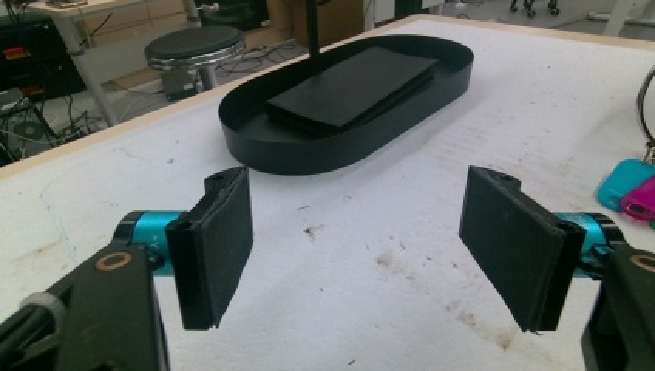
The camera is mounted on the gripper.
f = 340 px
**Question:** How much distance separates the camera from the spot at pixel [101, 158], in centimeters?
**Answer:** I'd estimate 31 centimeters.

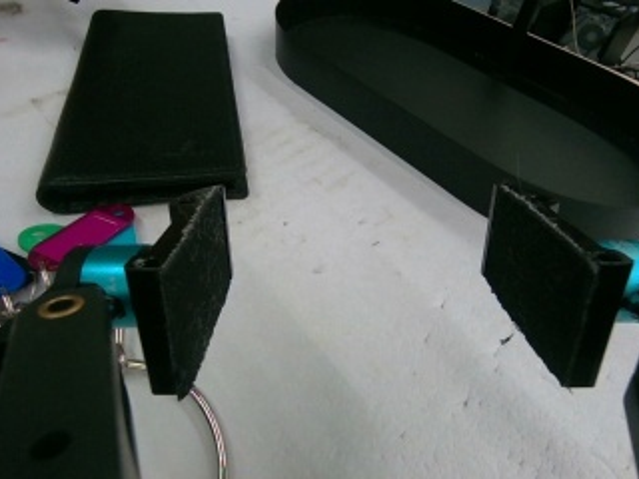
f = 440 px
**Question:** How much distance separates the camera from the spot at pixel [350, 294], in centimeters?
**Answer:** I'd estimate 19 centimeters.

